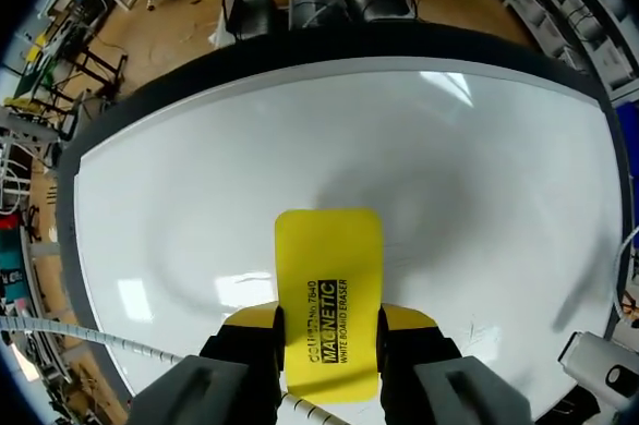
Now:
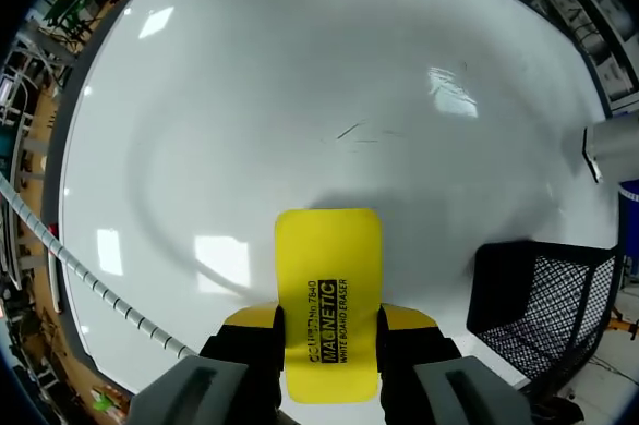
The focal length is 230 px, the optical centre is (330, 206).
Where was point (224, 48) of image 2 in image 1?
hidden
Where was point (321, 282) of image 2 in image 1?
moved
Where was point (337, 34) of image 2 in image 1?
hidden
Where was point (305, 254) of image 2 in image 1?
moved
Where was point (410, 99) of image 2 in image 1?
hidden
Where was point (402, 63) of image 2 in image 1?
hidden
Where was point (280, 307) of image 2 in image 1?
on the gripper
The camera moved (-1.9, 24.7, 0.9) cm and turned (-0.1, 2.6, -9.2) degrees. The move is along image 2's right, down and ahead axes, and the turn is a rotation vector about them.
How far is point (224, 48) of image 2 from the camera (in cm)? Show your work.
In image 1: hidden, so can't triangulate
Depth ≈ 14.1 cm
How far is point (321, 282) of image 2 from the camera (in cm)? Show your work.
In image 1: it moved, so can't triangulate
Depth ≈ 9.6 cm
